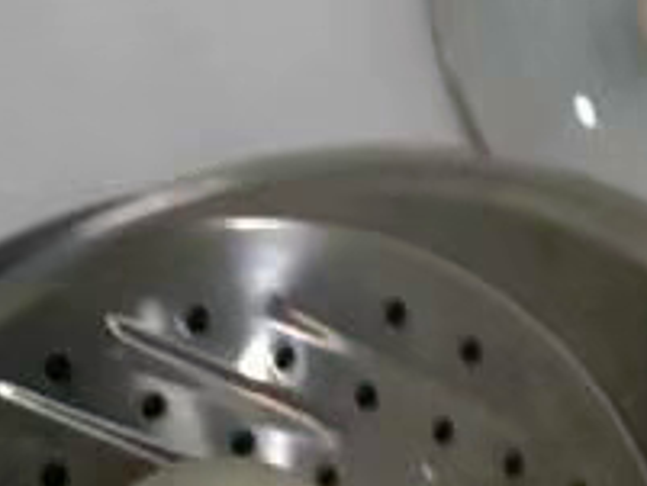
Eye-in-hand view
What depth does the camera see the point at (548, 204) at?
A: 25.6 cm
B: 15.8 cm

A

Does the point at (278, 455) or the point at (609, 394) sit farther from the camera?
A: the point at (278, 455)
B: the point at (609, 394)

B

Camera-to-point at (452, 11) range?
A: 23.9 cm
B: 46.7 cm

B

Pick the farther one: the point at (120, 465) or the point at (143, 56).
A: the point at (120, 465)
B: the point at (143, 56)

B

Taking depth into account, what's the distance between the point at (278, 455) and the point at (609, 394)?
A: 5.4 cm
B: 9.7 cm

B

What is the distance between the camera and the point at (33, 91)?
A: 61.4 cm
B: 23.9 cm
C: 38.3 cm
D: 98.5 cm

C

